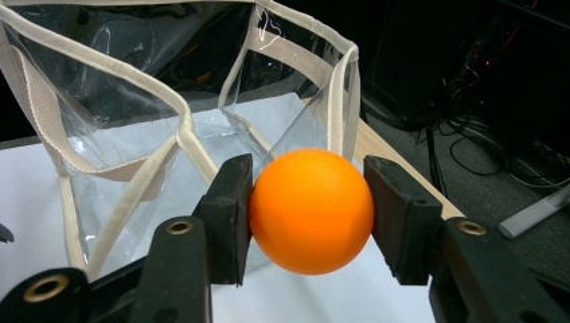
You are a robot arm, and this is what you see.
The z-distance from the camera to pixel (x=75, y=172) is 34 cm.
Going straight from pixel (x=164, y=54) to pixel (x=75, y=172) covers 18 cm.
The camera depth at pixel (x=399, y=132) is 156 cm.
